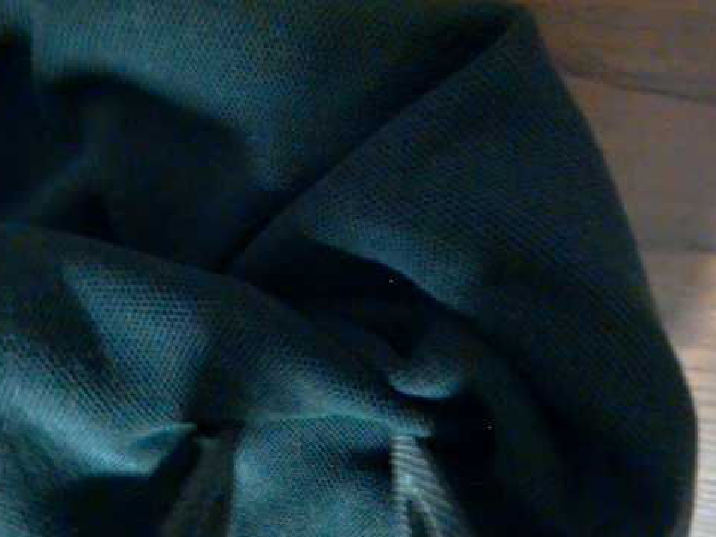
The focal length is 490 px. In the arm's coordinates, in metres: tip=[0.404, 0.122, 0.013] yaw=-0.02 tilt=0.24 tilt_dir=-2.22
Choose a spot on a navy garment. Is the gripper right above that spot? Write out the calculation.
Navy garment: pixel (248, 306)
Where the gripper would land: (310, 444)
Offset right in the image ≈ -0.010 m
Offset up in the image ≈ 0.036 m
Image right, in the arm's axes = (cos(yaw), sin(yaw)) = (cos(-0.02), sin(-0.02)) = (1.000, -0.020)
Image up, in the arm's axes = (-sin(yaw), cos(yaw)) = (0.020, 1.000)
Move = offset right × image right + offset up × image up = -0.010 × (1.000, -0.020) + 0.036 × (0.020, 1.000) = (-0.009, 0.036) m
Target = tip + move = (0.404, 0.122) + (-0.009, 0.036) = (0.395, 0.158) m
Distance to move = √((-0.009)² + 0.036²) = 0.037 m
Lined up (within 0.02 m)? 0.037 ≥ 0.02, so no
